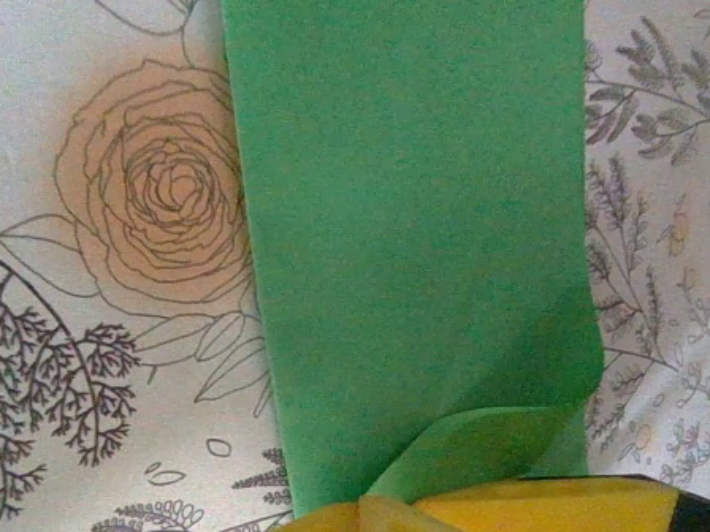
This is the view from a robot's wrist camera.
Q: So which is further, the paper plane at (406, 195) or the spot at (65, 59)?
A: the paper plane at (406, 195)
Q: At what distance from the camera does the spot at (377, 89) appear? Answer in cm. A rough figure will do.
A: 12 cm
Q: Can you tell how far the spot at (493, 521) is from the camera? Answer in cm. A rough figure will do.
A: 14 cm
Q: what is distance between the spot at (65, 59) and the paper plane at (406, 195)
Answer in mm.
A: 67 mm
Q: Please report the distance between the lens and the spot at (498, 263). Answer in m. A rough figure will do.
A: 0.15 m
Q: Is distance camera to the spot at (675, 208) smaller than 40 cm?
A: yep
